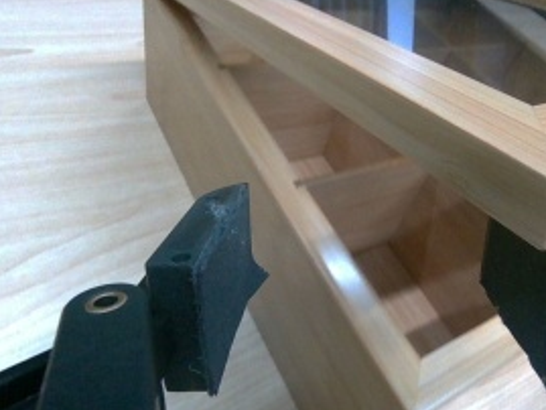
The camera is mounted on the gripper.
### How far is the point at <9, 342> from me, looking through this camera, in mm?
Approx. 177 millimeters.

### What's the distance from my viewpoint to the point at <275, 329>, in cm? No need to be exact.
Approx. 18 centimeters.

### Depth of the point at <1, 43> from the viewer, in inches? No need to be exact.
Approx. 12 inches.

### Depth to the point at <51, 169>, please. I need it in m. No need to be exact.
Approx. 0.23 meters.

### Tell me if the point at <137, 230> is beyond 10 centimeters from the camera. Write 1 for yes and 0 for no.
1

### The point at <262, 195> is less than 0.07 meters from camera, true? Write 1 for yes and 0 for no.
0

